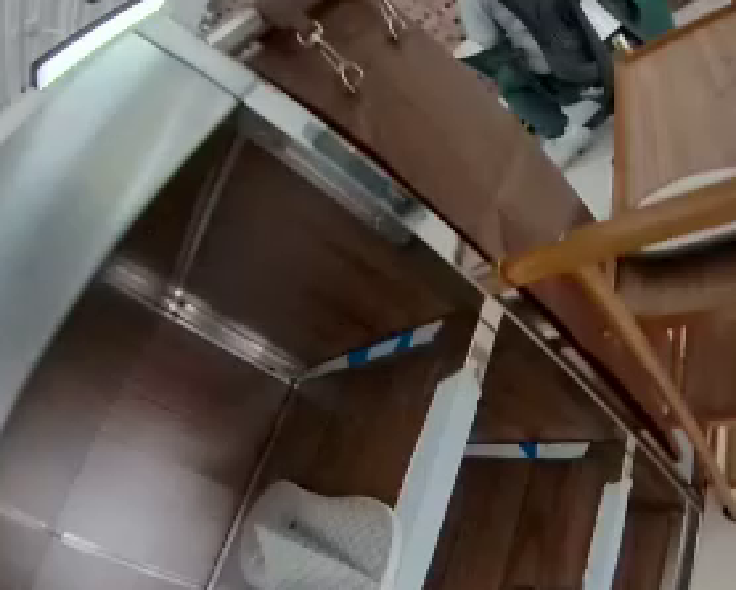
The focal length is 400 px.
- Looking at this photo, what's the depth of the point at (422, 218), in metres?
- 0.278 m from the camera.
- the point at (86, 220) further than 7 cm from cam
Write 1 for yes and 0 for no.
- 1
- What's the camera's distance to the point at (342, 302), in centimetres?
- Approximately 41.4 cm.
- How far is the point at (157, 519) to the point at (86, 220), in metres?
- ~0.472 m
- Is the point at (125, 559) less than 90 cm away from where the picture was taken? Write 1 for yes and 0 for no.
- 1
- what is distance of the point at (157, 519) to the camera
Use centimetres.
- Roughly 45.8 cm from the viewpoint.
